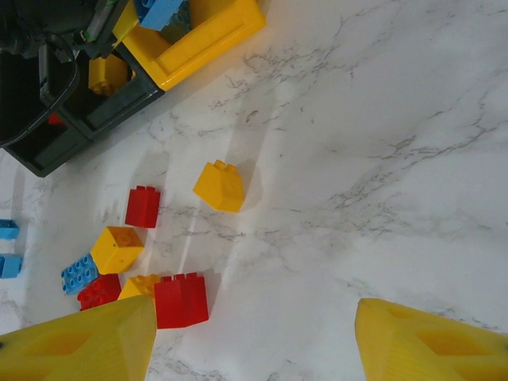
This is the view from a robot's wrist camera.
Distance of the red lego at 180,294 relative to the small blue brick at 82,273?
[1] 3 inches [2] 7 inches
[2] 7 inches
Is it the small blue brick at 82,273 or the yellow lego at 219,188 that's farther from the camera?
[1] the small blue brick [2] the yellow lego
[1] the small blue brick
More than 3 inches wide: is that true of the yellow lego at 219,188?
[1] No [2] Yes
[1] No
